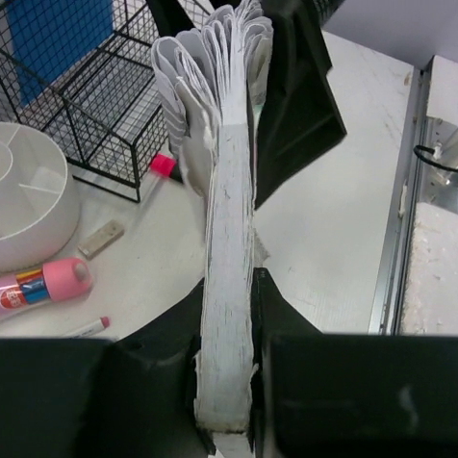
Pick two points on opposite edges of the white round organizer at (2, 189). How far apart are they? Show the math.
Real span ~ 16.1 cm
Edge pixels: (11, 123), (11, 271)
Span in pixels = 271 - 123 = 148 px
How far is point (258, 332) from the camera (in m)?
0.09
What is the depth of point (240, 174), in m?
0.10
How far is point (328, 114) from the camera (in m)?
0.23
